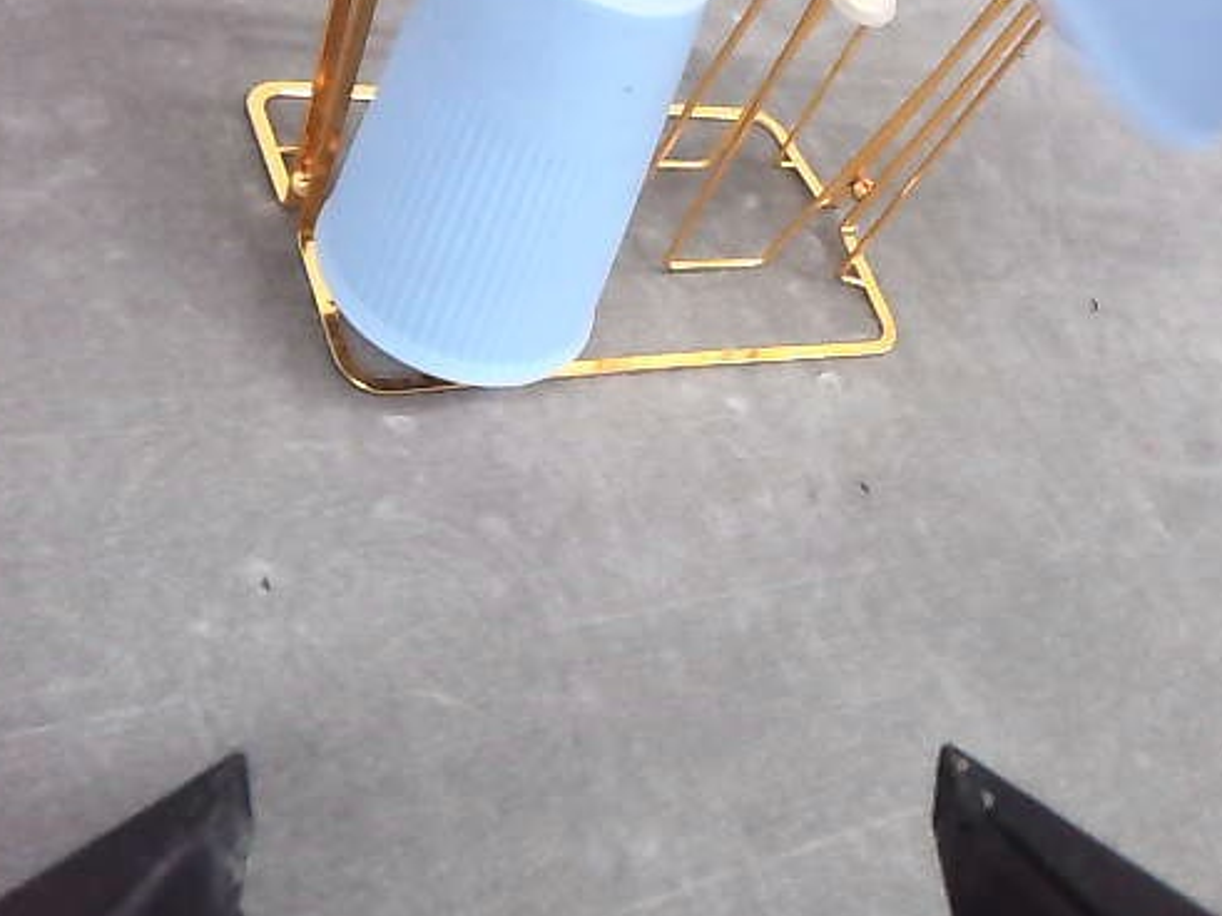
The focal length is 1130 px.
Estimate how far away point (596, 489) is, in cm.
36.3
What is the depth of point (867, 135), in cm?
52.6
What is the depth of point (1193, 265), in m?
0.579
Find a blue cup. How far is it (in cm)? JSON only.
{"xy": [476, 212], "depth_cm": 27.2}
